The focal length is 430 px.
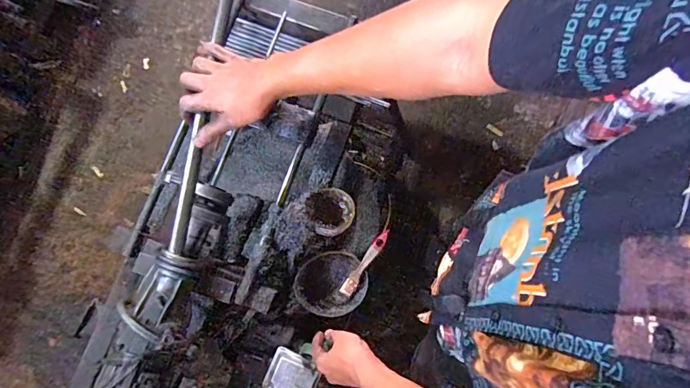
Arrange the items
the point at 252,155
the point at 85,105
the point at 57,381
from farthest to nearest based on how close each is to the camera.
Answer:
the point at 85,105 > the point at 57,381 > the point at 252,155

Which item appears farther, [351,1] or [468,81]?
[351,1]

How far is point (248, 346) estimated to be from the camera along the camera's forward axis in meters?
0.79

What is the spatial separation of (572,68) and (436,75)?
0.380 feet

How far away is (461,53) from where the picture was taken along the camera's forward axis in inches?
13.29

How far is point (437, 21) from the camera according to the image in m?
0.34

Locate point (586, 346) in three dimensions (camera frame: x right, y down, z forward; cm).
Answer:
(14.4, 9.1, 25.9)

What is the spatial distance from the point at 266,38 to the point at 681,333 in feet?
2.61

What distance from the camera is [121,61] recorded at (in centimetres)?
156.4

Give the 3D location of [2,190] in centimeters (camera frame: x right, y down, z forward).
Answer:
(-115.5, -1.1, 146.5)

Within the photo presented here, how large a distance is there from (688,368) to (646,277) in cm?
4.7

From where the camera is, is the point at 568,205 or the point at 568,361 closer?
the point at 568,361

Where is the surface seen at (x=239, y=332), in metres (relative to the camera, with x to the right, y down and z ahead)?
(-0.189, 0.248, 0.780)

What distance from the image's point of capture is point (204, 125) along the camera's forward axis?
535mm

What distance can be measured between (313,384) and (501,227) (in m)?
0.47

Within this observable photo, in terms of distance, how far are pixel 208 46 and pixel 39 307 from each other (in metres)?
1.34

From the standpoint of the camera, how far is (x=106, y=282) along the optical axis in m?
1.42

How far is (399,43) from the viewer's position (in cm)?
36.4

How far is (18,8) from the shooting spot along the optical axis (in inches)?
54.17

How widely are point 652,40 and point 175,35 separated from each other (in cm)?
163.4

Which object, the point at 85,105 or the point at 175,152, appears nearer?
the point at 175,152

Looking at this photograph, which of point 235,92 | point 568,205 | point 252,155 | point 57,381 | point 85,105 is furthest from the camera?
point 85,105

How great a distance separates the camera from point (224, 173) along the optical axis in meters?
1.26
